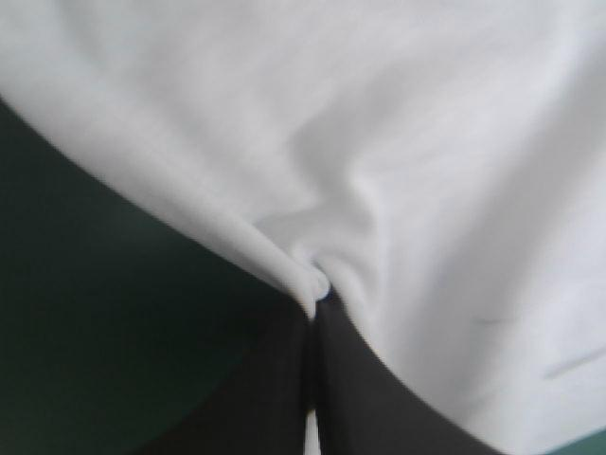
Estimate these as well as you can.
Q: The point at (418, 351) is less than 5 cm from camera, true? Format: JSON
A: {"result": false}
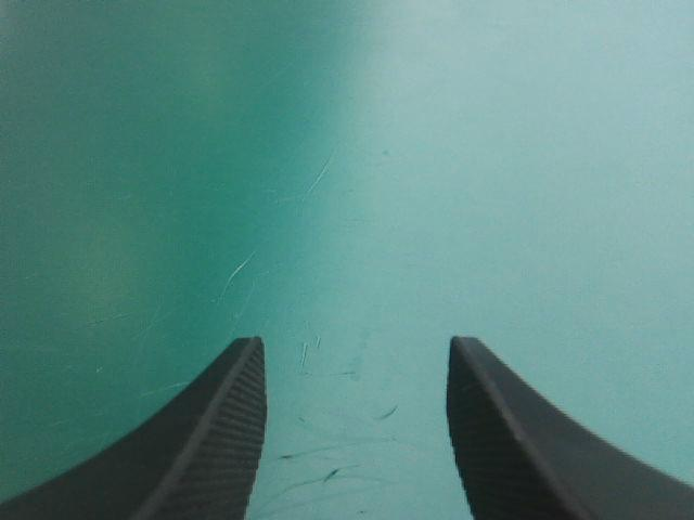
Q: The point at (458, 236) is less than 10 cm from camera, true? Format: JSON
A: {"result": false}
